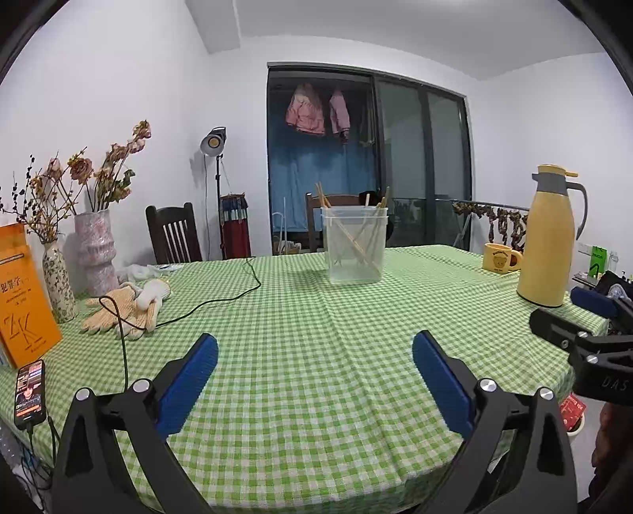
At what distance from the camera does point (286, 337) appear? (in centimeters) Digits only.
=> 34.7
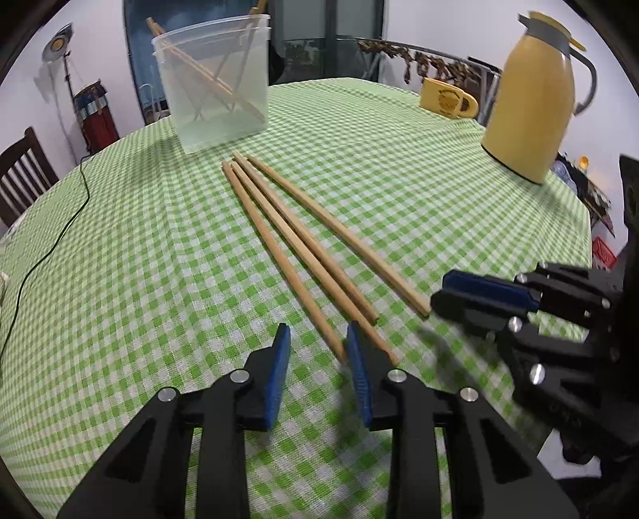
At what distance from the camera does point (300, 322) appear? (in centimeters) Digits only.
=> 13.3
